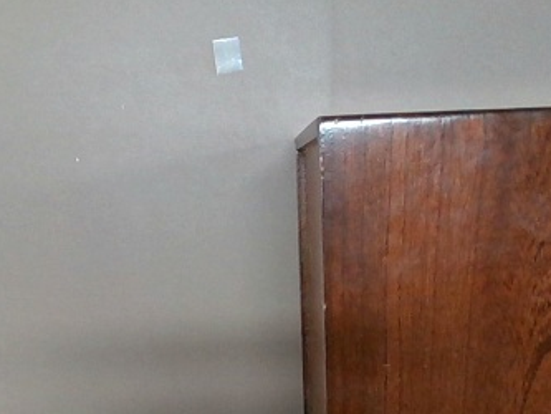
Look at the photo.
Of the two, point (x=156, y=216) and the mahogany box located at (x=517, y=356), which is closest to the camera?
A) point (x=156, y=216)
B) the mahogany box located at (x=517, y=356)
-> B
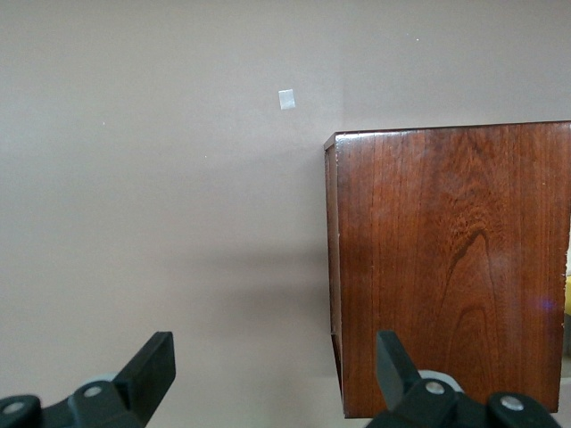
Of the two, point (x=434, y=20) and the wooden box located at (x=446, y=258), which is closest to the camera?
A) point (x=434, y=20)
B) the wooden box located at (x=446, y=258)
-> B
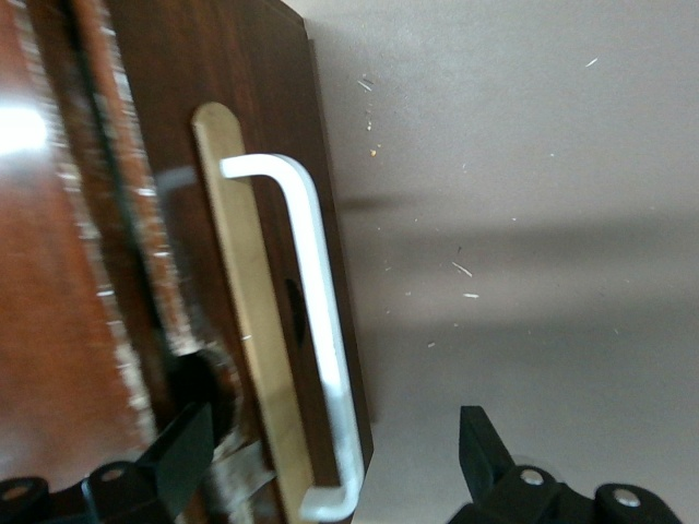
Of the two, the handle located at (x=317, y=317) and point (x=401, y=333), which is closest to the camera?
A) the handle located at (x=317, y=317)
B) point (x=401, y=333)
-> A
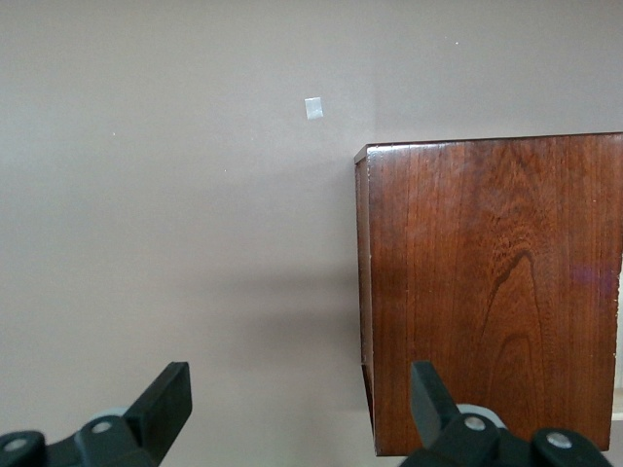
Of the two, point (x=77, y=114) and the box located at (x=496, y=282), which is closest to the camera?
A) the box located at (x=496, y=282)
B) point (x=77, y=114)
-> A
